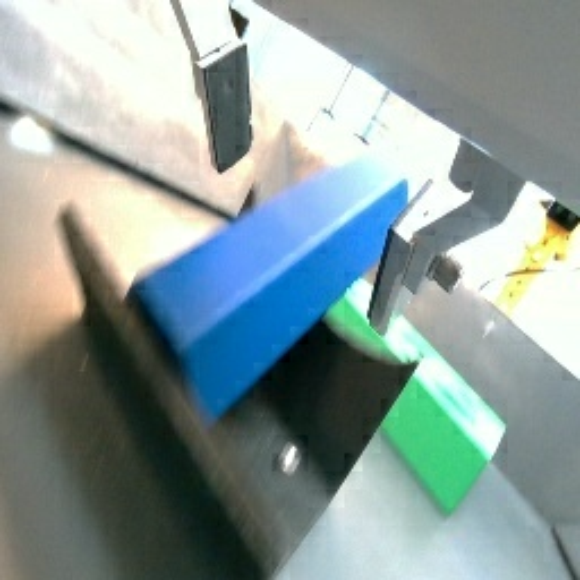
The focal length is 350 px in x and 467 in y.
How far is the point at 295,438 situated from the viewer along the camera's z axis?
189 millimetres

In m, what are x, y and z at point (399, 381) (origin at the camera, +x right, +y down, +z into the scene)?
(0.056, 0.033, 0.168)

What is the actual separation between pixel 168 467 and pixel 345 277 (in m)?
0.098

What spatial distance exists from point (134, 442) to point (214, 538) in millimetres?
40

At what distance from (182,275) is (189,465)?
0.046 meters

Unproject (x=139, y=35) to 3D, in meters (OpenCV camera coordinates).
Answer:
(-0.153, -0.203, 0.371)

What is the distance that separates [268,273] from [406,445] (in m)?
0.223

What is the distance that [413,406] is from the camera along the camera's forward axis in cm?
29.6

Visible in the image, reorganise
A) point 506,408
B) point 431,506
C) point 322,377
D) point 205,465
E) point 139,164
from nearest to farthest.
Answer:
point 205,465, point 322,377, point 431,506, point 139,164, point 506,408

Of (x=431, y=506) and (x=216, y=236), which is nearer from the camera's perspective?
(x=216, y=236)

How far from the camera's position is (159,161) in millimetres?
374

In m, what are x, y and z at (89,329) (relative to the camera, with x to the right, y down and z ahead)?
(-0.085, 0.013, 0.154)

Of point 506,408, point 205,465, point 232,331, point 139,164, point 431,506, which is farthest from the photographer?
point 506,408

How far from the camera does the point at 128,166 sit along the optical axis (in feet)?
1.123

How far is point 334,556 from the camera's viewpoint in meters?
0.159

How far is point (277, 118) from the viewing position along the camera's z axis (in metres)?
0.663

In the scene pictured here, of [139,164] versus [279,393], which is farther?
[139,164]

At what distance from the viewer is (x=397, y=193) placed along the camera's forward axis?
0.625 feet

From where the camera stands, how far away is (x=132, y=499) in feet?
0.378

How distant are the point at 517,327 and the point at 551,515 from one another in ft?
0.634

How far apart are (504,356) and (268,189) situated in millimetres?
415

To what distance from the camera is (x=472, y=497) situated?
0.346 m

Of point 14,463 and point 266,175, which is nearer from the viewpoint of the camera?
point 14,463
